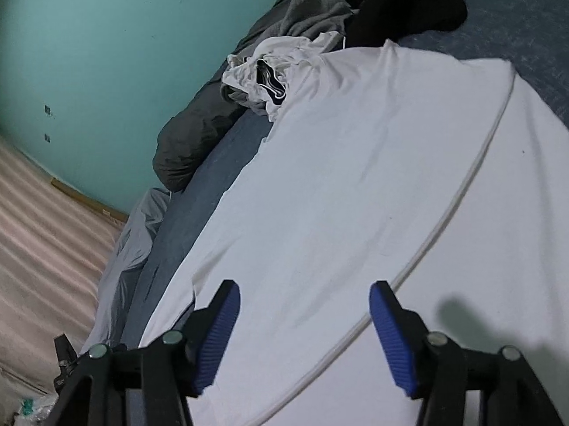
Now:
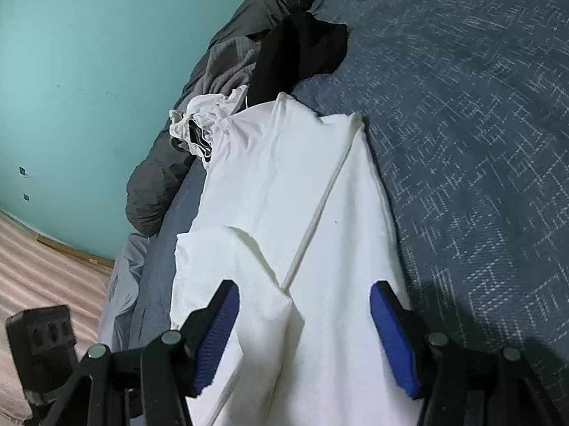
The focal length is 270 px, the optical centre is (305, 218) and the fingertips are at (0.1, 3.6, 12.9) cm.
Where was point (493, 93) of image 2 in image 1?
out of view
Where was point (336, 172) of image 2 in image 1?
[500, 112]
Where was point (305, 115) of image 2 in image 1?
[434, 57]
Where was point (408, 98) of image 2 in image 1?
[562, 60]
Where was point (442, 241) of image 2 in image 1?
out of view
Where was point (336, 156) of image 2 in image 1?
[499, 96]
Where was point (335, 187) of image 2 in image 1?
[501, 128]
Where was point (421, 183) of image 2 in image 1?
out of view
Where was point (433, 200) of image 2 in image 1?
out of view
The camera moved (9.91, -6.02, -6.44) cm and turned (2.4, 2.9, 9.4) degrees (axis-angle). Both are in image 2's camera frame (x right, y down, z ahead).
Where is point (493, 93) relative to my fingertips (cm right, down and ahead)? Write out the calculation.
Same point in image 1: out of view, so can't triangulate
Estimated depth: about 12.1 cm
Right of the camera: about 11.4 cm
Down from the camera: about -7.6 cm
From the fingertips = (right, down, depth) - fingertips = (11.4, -7.6, 12.1) - (0.1, 3.6, 12.9) = (11.3, -11.2, -0.8) cm
Between the fingers? no
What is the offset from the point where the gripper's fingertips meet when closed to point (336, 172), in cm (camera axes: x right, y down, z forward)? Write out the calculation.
Same point in image 1: (500, 112)
Lens distortion: too large to triangulate
Estimated depth: about 22.6 cm
Right of the camera = (x - centre x) * depth / focal length = (336 - 305) * 22.6 / 270 = 2.6 cm
Down from the camera = (y - centre y) * depth / focal length = (172 - 218) * 22.6 / 270 = -3.9 cm
From the fingertips = (right, down, depth) - fingertips = (2.6, -3.9, 22.6) - (0.1, 3.6, 12.9) = (2.5, -7.5, 9.7) cm
Between the fingers? no
